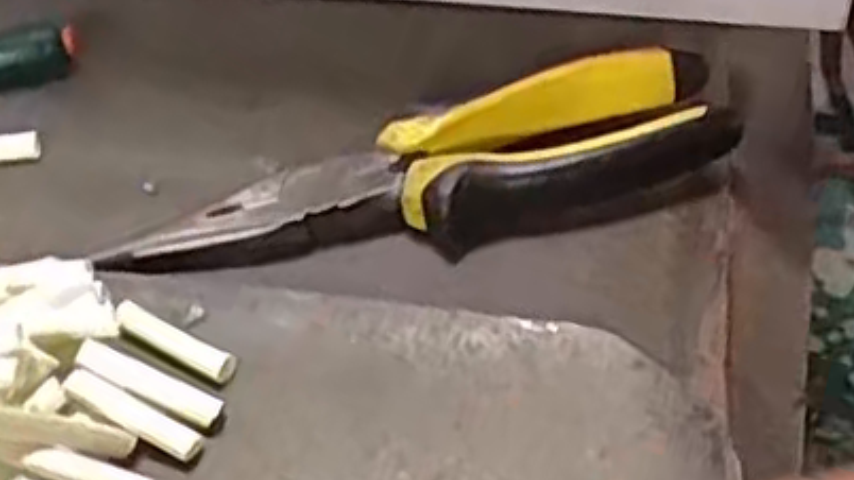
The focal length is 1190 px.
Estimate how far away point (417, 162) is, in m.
0.335
